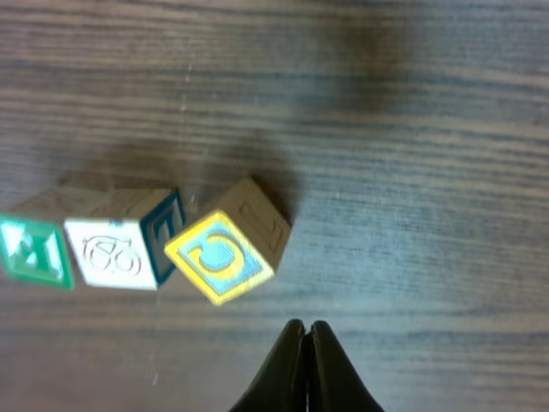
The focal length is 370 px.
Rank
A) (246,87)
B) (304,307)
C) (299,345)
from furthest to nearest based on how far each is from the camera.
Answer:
(304,307)
(246,87)
(299,345)

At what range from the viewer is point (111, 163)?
0.158 m

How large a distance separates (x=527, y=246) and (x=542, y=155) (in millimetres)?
37

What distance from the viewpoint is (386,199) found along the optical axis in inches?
5.42

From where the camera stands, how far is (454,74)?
0.113 meters

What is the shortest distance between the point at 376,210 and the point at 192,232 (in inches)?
2.69

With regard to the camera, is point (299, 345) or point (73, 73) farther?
point (73, 73)

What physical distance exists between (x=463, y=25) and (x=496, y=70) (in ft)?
0.058

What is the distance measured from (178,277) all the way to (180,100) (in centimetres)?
8.4

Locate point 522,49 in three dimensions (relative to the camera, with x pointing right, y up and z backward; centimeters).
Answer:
(7.5, 4.8, -10.6)

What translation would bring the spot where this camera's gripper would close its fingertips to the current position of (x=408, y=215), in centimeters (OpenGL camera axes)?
(4.4, 3.1, -4.4)

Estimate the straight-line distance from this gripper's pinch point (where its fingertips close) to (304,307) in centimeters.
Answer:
7.7

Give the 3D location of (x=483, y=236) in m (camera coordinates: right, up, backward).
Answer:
(0.080, -0.012, -0.135)

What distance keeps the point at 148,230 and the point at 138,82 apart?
0.054 metres

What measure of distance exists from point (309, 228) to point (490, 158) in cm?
7.1

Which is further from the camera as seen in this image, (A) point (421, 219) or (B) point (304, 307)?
(B) point (304, 307)

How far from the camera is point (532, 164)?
0.119 m

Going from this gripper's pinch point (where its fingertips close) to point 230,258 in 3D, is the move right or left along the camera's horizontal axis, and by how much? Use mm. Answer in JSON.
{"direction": "left", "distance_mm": 22}

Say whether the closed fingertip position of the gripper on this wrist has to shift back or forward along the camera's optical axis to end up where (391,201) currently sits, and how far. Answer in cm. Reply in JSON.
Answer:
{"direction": "forward", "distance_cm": 4.3}

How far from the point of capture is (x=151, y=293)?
0.617 feet

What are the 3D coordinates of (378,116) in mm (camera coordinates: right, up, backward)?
(36, 31, -125)

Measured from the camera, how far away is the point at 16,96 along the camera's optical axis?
0.154 metres

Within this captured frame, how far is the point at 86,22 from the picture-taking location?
0.439 ft

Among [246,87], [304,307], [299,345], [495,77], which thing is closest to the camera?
[299,345]

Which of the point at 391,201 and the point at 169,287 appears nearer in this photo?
the point at 391,201

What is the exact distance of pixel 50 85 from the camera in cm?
14.8

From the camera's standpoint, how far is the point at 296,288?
0.546 ft
